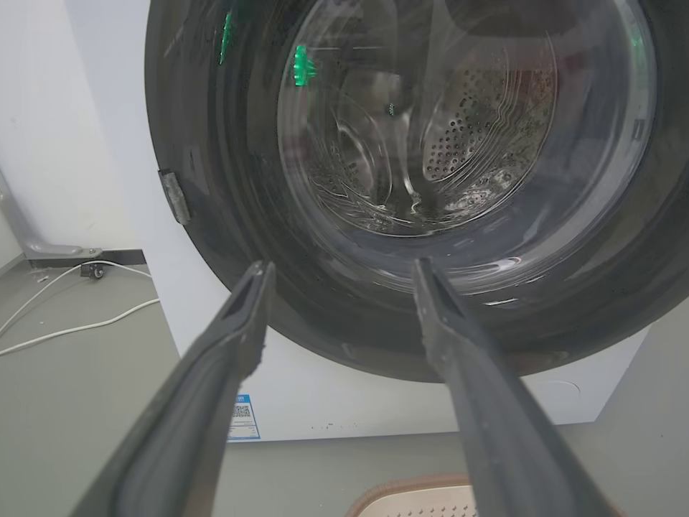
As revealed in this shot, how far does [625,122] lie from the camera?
303mm

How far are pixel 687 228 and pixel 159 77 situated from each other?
0.470m

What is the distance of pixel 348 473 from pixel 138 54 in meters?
0.570

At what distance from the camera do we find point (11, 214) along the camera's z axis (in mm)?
924

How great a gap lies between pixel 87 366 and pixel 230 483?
433 millimetres

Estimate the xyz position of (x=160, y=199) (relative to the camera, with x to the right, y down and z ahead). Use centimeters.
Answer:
(-17.4, -5.5, 33.2)

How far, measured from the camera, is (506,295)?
38.0 centimetres

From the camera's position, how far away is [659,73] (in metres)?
0.267

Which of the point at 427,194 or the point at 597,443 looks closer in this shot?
the point at 427,194

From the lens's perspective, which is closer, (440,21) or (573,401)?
(440,21)

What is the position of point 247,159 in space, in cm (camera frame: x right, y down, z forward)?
(-8.4, -8.6, 30.2)

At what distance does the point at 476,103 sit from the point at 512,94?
0.118 ft

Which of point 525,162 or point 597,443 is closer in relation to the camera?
point 525,162

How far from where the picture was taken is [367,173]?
0.371 m

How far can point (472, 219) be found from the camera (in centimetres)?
40.1

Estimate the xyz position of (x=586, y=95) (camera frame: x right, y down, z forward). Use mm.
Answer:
(226, -153, 315)

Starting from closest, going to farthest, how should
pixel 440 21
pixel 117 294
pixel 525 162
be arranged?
pixel 440 21 < pixel 525 162 < pixel 117 294

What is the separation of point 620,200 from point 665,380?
55.4 cm

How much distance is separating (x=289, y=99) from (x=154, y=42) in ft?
0.348

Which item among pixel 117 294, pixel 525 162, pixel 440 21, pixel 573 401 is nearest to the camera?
pixel 440 21

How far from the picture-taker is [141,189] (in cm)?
32.5

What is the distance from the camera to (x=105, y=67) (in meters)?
0.273

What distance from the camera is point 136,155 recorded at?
1.014 ft
